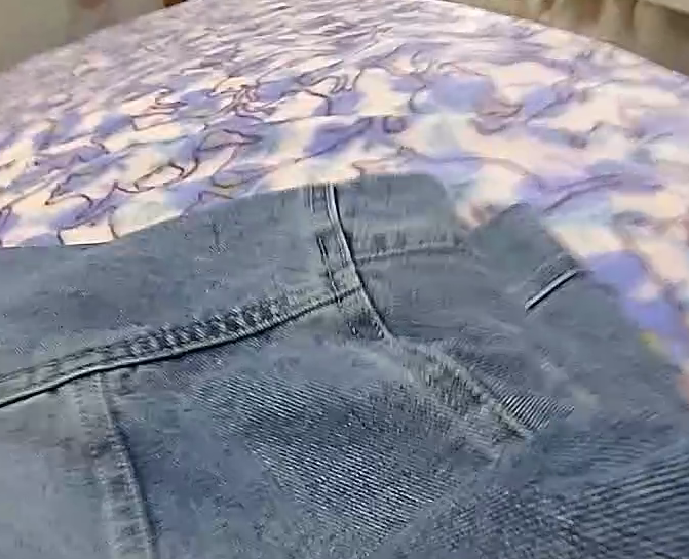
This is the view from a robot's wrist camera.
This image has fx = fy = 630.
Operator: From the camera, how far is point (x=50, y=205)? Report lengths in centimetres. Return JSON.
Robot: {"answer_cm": 39.4}
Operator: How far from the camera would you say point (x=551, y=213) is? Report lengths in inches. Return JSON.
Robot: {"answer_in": 10.8}
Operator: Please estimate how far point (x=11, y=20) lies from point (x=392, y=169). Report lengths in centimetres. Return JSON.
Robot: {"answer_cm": 188.8}
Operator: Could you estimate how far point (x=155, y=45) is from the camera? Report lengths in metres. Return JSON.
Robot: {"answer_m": 0.858}
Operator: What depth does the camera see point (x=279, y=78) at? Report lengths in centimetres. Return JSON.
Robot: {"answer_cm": 53.2}
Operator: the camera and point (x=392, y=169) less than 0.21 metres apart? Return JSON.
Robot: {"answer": false}
